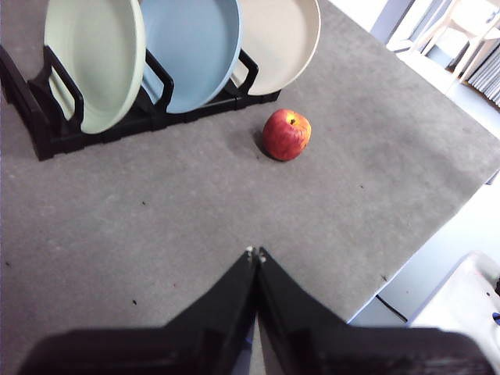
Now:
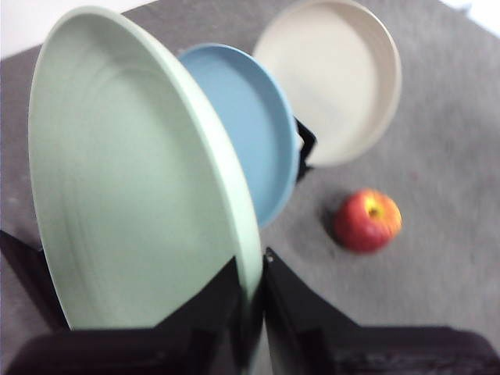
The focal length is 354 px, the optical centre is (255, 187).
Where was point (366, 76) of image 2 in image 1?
[301, 33]
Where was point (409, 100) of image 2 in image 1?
[335, 86]
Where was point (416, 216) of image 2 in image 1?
[325, 151]
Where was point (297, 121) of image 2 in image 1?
[246, 56]
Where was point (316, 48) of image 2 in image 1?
[269, 12]
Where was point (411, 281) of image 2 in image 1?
[313, 187]
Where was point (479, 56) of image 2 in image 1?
[392, 76]
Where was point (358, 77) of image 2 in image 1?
[295, 34]
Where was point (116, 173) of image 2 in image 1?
out of view
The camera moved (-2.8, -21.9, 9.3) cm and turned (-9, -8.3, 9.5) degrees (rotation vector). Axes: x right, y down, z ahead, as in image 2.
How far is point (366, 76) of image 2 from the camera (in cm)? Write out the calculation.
In image 1: (301, 33)
Lens distortion: small
Corrected for the turn = (301, 33) rotated by (9, 8.3, -9.5) degrees = (327, -55)
Disparity in y = -55 - 76 = -131 px
Pixels from centre = -55 - 187 = -242 px
Depth = (focal length * move down - pixels from centre * move ahead) / disparity = (354 * (-21.9) - (-242) * 9.3) / (-131) = (-7752.6 - (-2250.6)) / (-131) = -5502 / (-131) = 42.0 cm
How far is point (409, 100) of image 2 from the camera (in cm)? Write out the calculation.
In image 1: (335, 86)
Lens distortion: small
Corrected for the turn = (335, 86) rotated by (9, 8.3, -9.5) degrees = (373, -1)
Disparity in y = -1 - 100 = -101 px
Pixels from centre = -1 - 187 = -188 px
Depth = (focal length * move down - pixels from centre * move ahead) / disparity = (354 * (-21.9) - (-188) * 9.3) / (-101) = (-7752.6 - (-1748.4)) / (-101) = -6004.2 / (-101) = 59.4 cm
